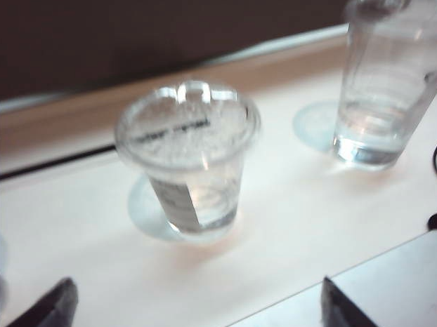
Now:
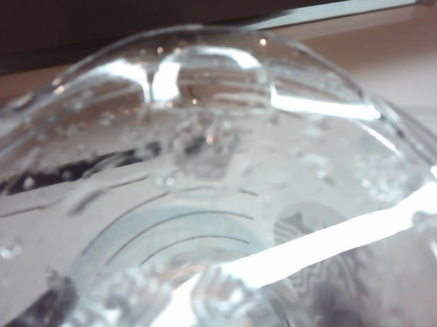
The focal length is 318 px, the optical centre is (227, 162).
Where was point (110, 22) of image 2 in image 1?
[143, 60]
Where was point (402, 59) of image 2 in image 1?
[330, 72]
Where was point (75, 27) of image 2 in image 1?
[122, 64]
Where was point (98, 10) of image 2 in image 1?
[136, 53]
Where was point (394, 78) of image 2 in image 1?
[321, 85]
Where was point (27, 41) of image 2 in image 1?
[93, 74]
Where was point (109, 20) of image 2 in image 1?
[142, 59]
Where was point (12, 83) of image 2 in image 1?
[85, 100]
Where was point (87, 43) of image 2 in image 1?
[128, 73]
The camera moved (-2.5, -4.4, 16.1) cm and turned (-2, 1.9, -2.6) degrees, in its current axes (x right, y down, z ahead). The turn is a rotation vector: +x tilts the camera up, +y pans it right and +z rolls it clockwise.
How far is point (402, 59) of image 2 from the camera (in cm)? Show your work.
Match in image 1: (330, 72)
Lens distortion: small
Corrected for the turn = (330, 72) rotated by (2, -1.9, 2.6) degrees = (324, 65)
Parallax in x = 324 − 402 = -78 px
Pixels from centre = 324 − 227 = 97 px
Depth = (focal length × move right − pixels from centre × move ahead) ÷ parallax = (318 × (-2.5) − 97 × 16.1) ÷ (-78) = (-795 − 1561.7) ÷ (-78) = -2356.7 ÷ (-78) = 30.2 cm
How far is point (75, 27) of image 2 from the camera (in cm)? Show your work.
Match in image 1: (122, 64)
Lens distortion: small
Corrected for the turn = (122, 64) rotated by (2, -1.9, 2.6) degrees = (114, 45)
Parallax in x = 114 − 75 = 39 px
Pixels from centre = 114 − 227 = -113 px
Depth = (focal length × move right − pixels from centre × move ahead) ÷ parallax = (318 × (-2.5) − (-113) × 16.1) ÷ 39 = (-795 − (-1819.3)) ÷ 39 = 1024.3 ÷ 39 = 26.3 cm
